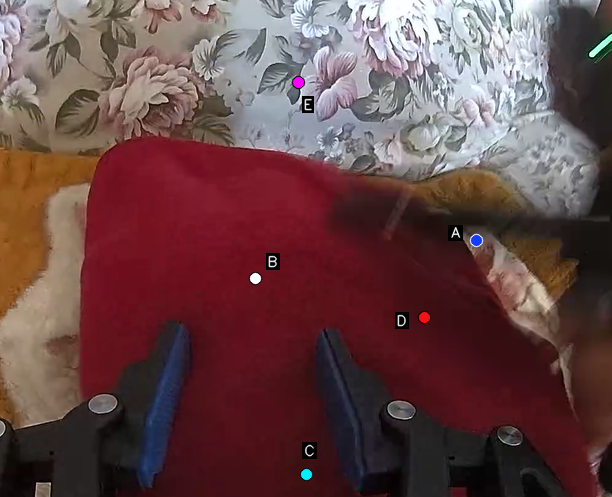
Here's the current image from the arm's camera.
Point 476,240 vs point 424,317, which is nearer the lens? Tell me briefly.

Point 424,317, I think.

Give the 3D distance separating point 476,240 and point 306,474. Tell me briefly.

Somewhere around 0.289 m.

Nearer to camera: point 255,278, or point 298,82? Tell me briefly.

Closer: point 255,278

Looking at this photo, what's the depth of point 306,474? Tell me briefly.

0.094 m.

